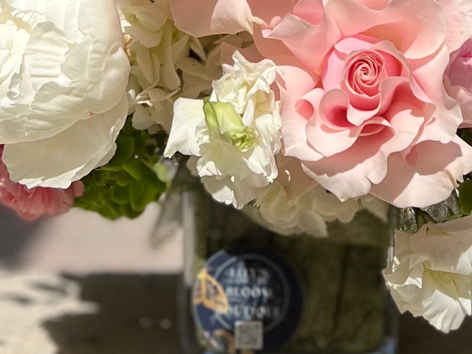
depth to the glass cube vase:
92 centimeters.
